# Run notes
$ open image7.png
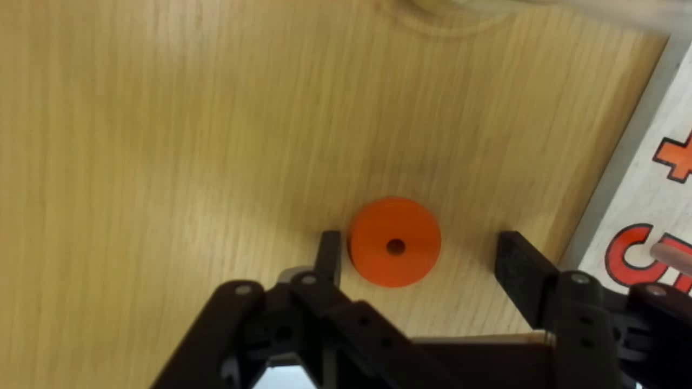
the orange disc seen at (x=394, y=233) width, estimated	36 mm
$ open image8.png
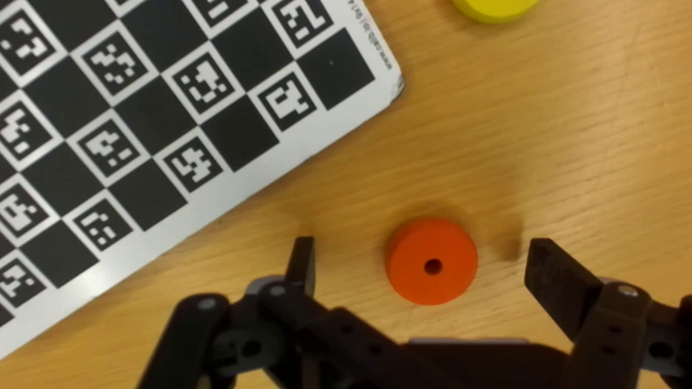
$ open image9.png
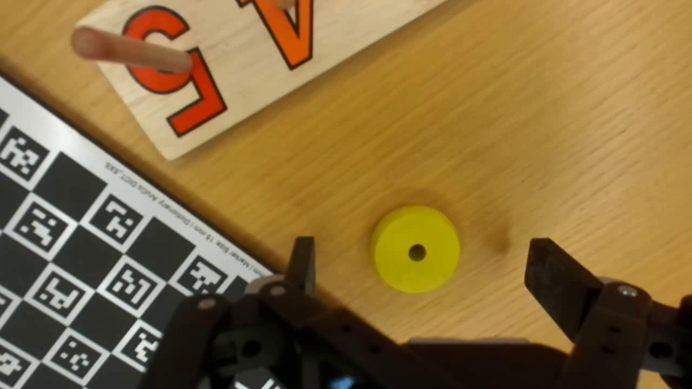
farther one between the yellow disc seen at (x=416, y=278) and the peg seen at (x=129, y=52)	The yellow disc
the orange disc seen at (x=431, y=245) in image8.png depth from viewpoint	156 mm
